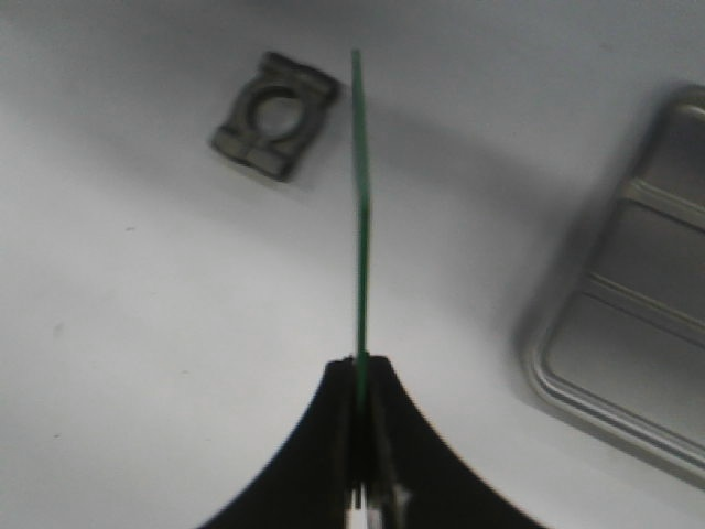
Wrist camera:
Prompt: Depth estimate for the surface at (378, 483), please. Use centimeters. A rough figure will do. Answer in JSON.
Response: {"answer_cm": 8}

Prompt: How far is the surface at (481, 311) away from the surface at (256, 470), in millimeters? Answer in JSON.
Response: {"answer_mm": 119}

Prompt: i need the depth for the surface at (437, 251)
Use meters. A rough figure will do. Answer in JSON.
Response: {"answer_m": 0.24}

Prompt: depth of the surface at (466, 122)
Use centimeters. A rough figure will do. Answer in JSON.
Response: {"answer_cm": 25}

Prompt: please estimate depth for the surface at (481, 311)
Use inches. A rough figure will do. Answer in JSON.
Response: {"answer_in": 9}

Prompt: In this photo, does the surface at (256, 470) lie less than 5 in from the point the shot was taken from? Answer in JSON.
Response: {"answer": false}

